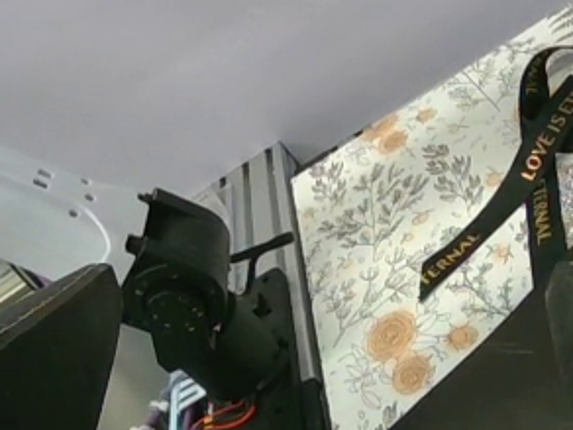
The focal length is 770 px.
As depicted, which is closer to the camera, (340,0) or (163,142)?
(340,0)

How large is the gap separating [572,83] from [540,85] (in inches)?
1.99

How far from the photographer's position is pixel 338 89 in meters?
0.781

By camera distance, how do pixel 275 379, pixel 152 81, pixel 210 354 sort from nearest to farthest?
pixel 210 354, pixel 275 379, pixel 152 81

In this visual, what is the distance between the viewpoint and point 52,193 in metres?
0.449

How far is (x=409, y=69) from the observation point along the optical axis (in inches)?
30.32

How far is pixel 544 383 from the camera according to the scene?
40.6 cm

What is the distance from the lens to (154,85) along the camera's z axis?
770 millimetres

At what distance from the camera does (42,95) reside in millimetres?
769

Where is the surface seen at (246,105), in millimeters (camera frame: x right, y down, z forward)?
(-40, -113, 787)

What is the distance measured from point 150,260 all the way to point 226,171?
373 millimetres

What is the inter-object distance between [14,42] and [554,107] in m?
0.500

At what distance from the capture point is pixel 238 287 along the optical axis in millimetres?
657

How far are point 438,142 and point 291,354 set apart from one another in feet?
0.723

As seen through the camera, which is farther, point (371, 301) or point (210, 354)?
point (371, 301)

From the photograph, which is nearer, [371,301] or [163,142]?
[371,301]

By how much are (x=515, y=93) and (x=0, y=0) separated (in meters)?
0.471

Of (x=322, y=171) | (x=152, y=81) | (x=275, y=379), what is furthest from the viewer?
(x=152, y=81)

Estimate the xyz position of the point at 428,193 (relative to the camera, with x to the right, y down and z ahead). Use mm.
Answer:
(112, -17, 599)

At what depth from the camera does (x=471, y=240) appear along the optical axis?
53.0 cm

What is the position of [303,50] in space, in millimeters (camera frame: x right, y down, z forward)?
(17, -163, 756)

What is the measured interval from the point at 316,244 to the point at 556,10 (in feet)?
1.128

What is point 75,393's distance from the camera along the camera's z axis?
12.9 centimetres
